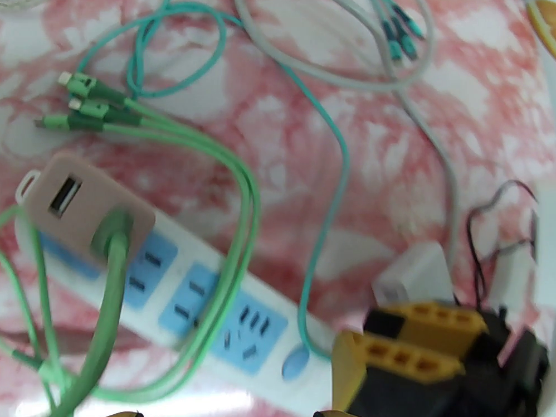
Would moving the plug at (72, 198) rightward in the camera view bring it horizontally closer to the long white power strip at (258, 352)?
Yes.
As the camera sees it, on which side, right or left, is the long white power strip at (258, 352) free to be touched without a sideways swipe also catching the plug at (72, 198)?
Right.
